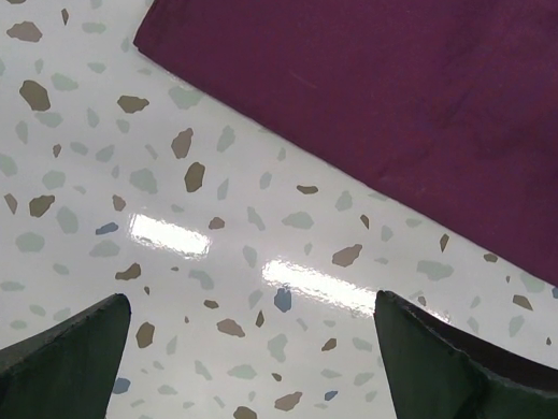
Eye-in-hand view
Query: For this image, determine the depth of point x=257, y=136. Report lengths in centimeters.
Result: 27.4 centimeters.
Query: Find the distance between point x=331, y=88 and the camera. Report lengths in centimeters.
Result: 26.7 centimeters.
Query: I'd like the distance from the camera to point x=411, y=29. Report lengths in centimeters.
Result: 26.3 centimeters.
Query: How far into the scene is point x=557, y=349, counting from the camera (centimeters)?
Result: 30.3 centimeters.
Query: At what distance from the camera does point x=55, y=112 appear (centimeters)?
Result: 26.8 centimeters.
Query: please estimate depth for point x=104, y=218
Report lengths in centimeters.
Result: 28.0 centimeters.
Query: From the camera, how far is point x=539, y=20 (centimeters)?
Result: 26.1 centimeters.
